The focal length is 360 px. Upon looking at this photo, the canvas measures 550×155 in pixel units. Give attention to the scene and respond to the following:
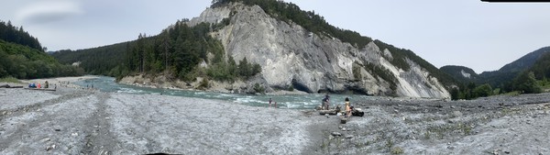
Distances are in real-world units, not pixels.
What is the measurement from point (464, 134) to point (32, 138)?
2442 centimetres

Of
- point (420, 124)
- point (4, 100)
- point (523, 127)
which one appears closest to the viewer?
point (523, 127)

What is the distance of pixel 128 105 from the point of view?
117 feet

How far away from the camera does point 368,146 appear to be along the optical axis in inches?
868

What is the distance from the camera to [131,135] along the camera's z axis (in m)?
21.9

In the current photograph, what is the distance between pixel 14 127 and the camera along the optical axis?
21.0m

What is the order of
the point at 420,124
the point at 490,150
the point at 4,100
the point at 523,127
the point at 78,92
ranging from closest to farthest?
1. the point at 490,150
2. the point at 523,127
3. the point at 420,124
4. the point at 4,100
5. the point at 78,92

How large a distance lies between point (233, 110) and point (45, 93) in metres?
25.7

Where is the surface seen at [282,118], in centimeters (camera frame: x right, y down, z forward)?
(70, 368, 3241)

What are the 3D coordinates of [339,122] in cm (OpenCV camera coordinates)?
(555, 386, 3120)

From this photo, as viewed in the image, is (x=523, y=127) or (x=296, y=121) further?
(x=296, y=121)

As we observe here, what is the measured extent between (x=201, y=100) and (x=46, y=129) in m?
25.6

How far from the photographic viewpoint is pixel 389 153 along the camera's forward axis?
1948cm

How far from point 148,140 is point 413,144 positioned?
1529 centimetres

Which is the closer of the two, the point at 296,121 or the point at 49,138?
the point at 49,138

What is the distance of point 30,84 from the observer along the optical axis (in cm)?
5359

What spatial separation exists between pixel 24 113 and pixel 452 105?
191ft

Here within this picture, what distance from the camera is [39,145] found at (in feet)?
59.8

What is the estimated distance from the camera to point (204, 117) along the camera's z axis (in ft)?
99.2

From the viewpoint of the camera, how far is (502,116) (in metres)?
28.9

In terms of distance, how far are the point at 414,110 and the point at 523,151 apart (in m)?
28.3

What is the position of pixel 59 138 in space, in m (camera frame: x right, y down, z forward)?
(-11.69, 3.33, 19.67)

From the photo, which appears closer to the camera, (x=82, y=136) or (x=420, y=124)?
(x=82, y=136)
